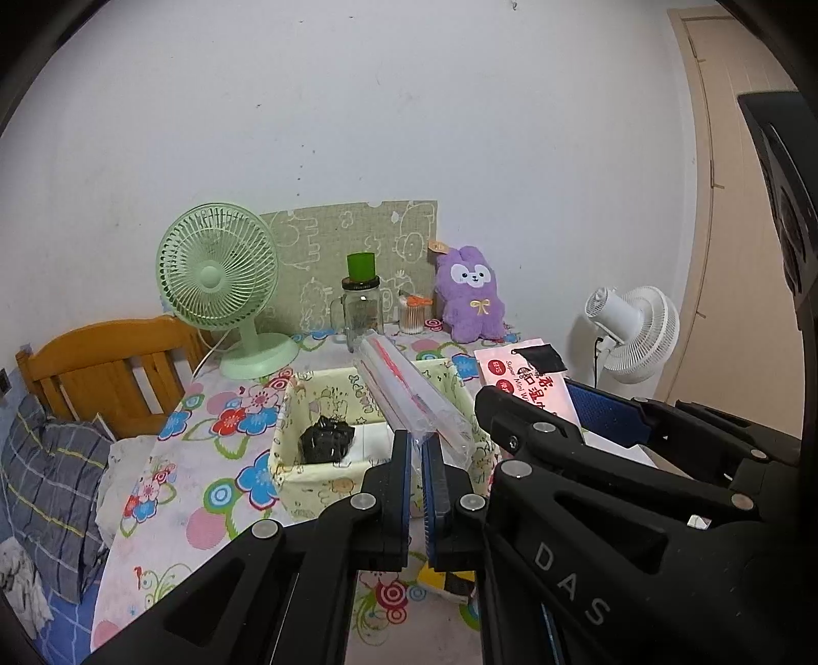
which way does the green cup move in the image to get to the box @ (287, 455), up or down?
down
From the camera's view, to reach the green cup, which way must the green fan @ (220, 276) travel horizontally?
right
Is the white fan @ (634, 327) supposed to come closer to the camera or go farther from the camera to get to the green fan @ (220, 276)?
closer
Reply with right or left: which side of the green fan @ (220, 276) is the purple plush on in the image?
right
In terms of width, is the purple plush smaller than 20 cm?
yep
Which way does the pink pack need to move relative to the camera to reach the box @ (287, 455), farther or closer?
farther
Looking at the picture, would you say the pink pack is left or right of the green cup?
right
